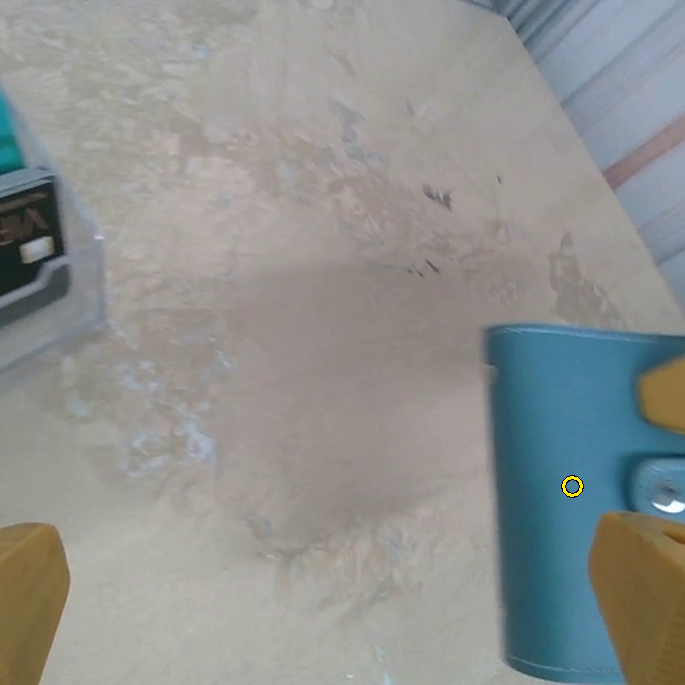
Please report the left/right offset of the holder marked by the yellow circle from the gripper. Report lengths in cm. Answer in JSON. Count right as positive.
{"right_cm": 8}
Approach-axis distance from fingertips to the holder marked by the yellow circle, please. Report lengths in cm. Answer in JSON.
{"estimate_cm": 6}
